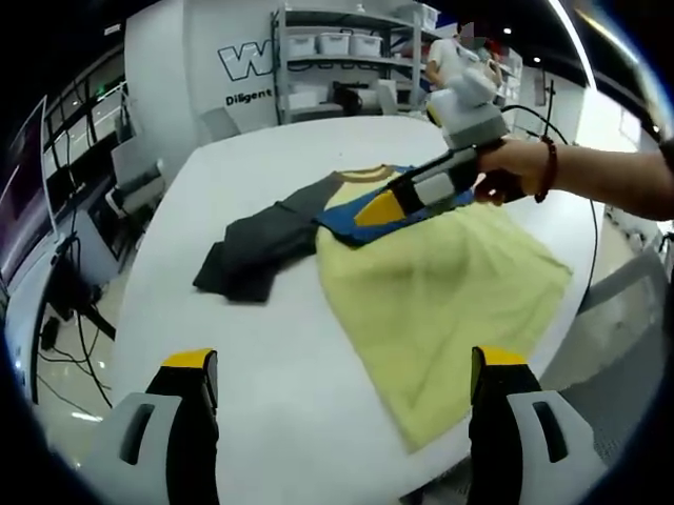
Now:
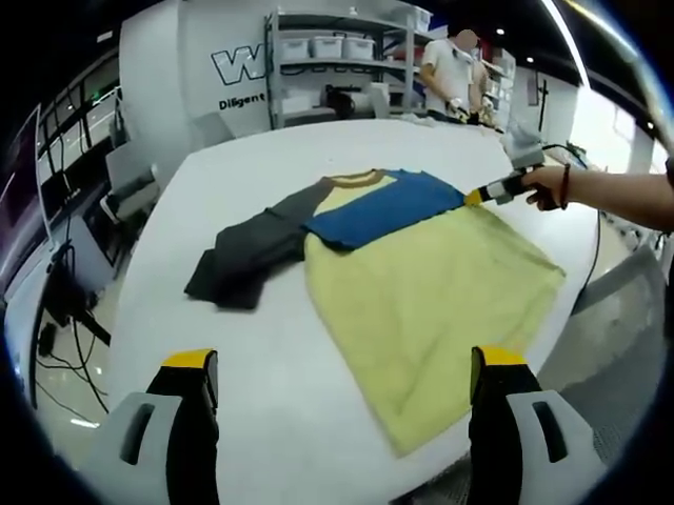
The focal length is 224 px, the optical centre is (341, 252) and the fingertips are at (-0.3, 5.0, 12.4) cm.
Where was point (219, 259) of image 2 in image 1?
[229, 252]
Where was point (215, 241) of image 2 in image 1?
[225, 234]
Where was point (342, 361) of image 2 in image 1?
[355, 355]
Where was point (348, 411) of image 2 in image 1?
[357, 407]
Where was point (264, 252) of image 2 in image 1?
[275, 245]
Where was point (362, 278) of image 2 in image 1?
[375, 271]
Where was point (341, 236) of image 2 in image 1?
[353, 230]
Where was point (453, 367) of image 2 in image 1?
[464, 361]
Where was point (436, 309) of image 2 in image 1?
[448, 303]
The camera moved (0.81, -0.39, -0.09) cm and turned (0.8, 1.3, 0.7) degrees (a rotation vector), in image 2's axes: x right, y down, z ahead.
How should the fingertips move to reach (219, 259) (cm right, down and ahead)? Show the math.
In image 1: (229, 252)
Lens distortion: too large to triangulate
Depth ≈ 26.1 cm
Right of the camera ≈ -15.9 cm
Down from the camera ≈ 0.9 cm
Offset = (right, down, depth) - fingertips = (-15.9, 0.9, 26.1) - (-0.3, 5.0, 12.4) = (-15.6, -4.1, 13.7) cm
Between the fingers? no
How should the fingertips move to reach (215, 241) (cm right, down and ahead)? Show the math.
In image 1: (225, 234)
Lens distortion: too large to triangulate
Depth ≈ 29.0 cm
Right of the camera ≈ -18.5 cm
Down from the camera ≈ -1.6 cm
Offset = (right, down, depth) - fingertips = (-18.5, -1.6, 29.0) - (-0.3, 5.0, 12.4) = (-18.2, -6.6, 16.6) cm
Between the fingers? no
